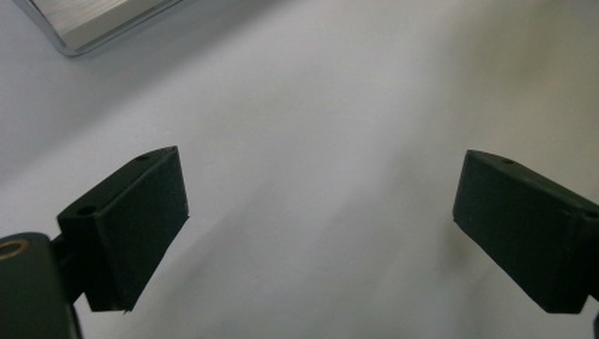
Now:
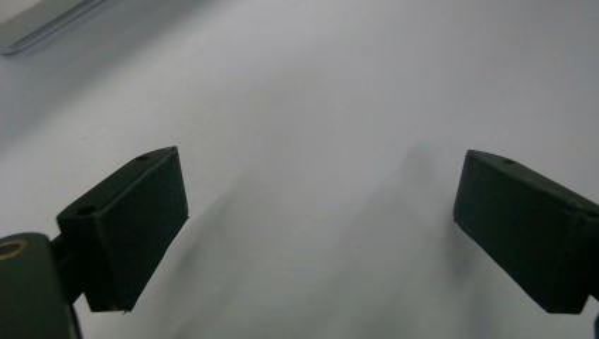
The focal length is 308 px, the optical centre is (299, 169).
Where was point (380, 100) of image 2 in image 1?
[411, 119]
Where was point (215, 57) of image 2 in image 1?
[258, 69]
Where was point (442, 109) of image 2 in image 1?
[469, 131]
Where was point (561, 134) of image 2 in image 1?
[582, 162]
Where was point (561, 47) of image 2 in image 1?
[583, 80]
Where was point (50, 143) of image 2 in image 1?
[105, 138]
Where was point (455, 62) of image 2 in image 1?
[482, 88]
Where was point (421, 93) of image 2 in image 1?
[449, 115]
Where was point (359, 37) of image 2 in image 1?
[392, 59]
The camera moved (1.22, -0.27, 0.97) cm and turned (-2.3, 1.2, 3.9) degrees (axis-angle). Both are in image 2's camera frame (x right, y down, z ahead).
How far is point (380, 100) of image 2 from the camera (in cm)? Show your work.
Same point in image 1: (411, 119)
Lens distortion: small
Corrected for the turn = (411, 119) rotated by (2.3, -1.2, -3.9) degrees = (401, 99)
Parallax in x = 401 - 380 = 21 px
Pixels from centre = 401 - 299 = 102 px
Depth = (focal length × move right - pixels from centre × move ahead) / parallax = (308 × 1.22 - 102 × 0.97) / 21 = (375.76 - 98.94) / 21 = 276.82 / 21 = 13.2 cm
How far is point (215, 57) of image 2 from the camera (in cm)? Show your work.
Same point in image 1: (258, 69)
Lens distortion: small
Corrected for the turn = (258, 69) rotated by (2.3, -1.2, -3.9) degrees = (244, 58)
Parallax in x = 244 - 215 = 29 px
Pixels from centre = 244 - 299 = -55 px
Depth = (focal length × move right - pixels from centre × move ahead) / parallax = (308 × 1.22 - (-55) × 0.97) / 29 = (375.76 - (-53.35)) / 29 = 429.11 / 29 = 14.8 cm
